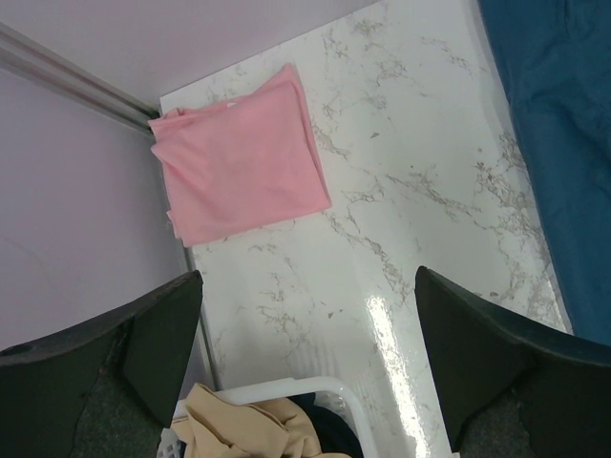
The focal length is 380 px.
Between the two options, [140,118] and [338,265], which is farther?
[140,118]

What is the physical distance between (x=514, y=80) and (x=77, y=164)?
1.694 ft

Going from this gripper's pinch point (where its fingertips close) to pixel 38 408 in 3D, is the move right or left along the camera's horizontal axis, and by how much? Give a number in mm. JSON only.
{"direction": "left", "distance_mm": 43}

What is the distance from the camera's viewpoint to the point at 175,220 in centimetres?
52.3

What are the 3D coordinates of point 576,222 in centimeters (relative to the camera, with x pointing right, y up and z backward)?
(28.0, 0.8, -39.2)

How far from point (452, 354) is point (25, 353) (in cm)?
10.4

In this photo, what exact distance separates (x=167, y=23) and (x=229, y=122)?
0.435 feet

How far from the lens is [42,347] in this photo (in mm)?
75

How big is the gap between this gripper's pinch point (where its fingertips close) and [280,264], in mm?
353

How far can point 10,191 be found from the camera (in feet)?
1.189

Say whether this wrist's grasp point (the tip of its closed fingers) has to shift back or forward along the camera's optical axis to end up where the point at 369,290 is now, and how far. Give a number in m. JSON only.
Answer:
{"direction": "forward", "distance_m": 0.316}

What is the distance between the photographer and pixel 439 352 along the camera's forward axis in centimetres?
12.0

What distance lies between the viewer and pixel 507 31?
0.418 m

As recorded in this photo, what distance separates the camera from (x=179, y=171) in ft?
1.688

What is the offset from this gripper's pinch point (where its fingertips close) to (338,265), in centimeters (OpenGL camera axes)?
(3.7, -2.7, -32.9)

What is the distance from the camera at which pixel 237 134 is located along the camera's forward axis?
1.632 ft

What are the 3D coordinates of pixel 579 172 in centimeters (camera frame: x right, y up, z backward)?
(28.7, 6.2, -39.5)

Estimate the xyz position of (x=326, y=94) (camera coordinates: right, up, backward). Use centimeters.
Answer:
(2.1, 18.0, -49.7)

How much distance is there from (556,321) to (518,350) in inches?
16.17

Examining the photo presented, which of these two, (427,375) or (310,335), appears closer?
(427,375)

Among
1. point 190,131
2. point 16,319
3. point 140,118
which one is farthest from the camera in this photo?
point 140,118

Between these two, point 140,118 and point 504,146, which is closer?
point 504,146

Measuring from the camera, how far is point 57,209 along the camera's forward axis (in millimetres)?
407

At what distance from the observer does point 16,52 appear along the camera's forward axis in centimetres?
39.4

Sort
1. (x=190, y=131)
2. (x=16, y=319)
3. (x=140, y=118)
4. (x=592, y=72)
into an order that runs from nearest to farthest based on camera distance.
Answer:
(x=16, y=319) < (x=592, y=72) < (x=190, y=131) < (x=140, y=118)

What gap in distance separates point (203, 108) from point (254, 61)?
0.098 metres

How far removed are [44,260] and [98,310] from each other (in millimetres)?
82
